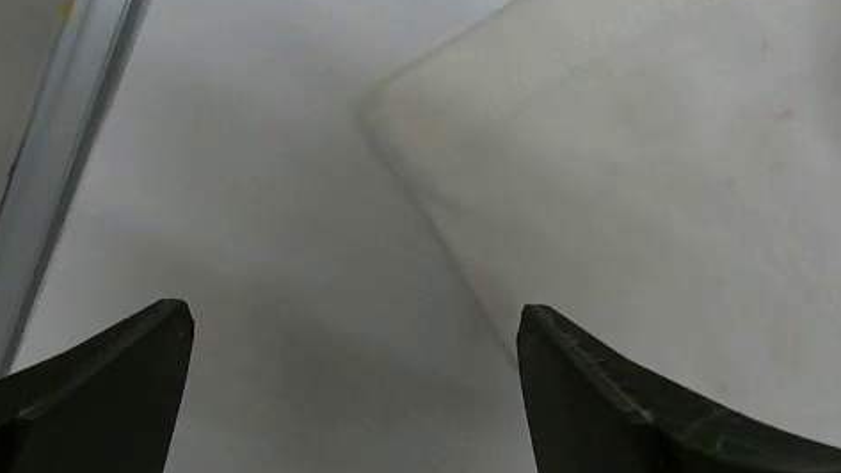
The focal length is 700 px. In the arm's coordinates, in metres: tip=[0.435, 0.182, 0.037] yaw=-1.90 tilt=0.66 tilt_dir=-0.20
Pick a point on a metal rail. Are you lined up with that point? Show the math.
Metal rail: at (88, 73)
Where the gripper would land if it went straight down: (365, 283)
Offset right in the image ≈ -0.069 m
Offset up in the image ≈ 0.051 m
Image right, in the arm's axes = (cos(yaw), sin(yaw)) = (cos(-1.90), sin(-1.90)) = (-0.323, -0.946)
Image up, in the arm's axes = (-sin(yaw), cos(yaw)) = (0.946, -0.323)
Move = offset right × image right + offset up × image up = -0.069 × (-0.323, -0.946) + 0.051 × (0.946, -0.323) = (0.071, 0.049) m
Target = tip + move = (0.435, 0.182) + (0.071, 0.049) = (0.506, 0.231) m
Distance to move = √(0.071² + 0.049²) = 0.086 m
Lined up (within 0.02 m)? 0.086 ≥ 0.02, so no
